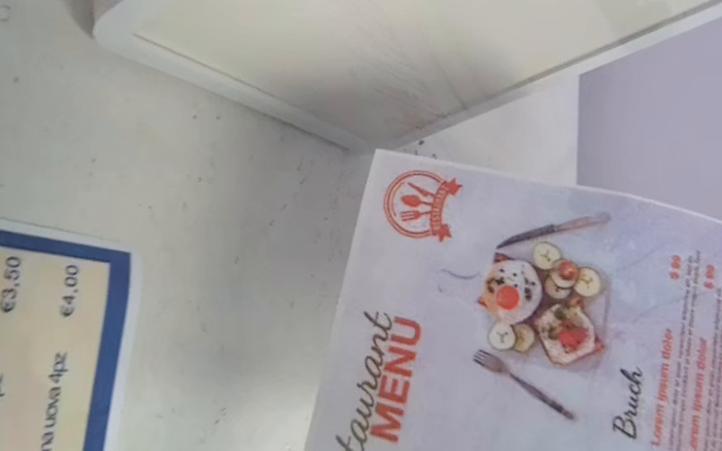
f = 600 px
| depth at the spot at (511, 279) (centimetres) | 18.4 |
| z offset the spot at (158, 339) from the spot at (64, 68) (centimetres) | 3.0 |
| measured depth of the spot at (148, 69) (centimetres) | 19.6 |
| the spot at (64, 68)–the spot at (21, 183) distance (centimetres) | 3.4 |
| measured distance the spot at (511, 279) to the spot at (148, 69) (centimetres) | 13.2 |
